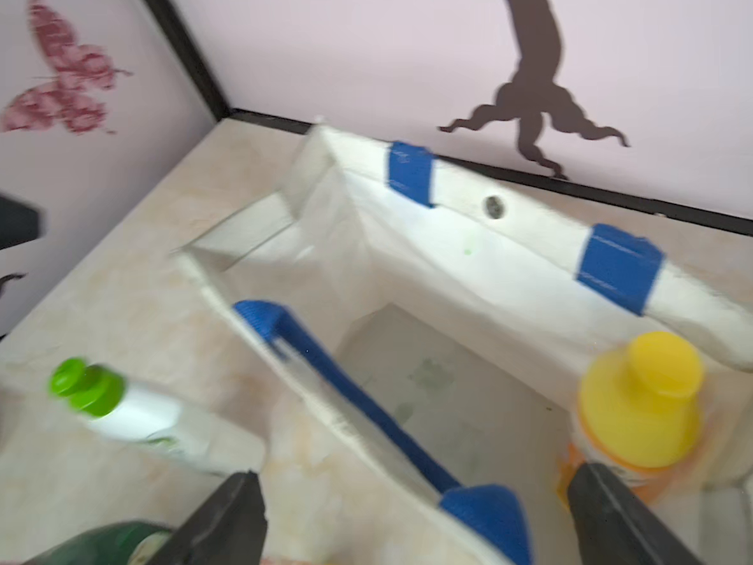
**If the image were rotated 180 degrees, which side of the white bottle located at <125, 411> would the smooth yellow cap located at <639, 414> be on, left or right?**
Left

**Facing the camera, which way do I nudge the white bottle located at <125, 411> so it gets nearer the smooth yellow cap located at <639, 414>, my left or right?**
Left

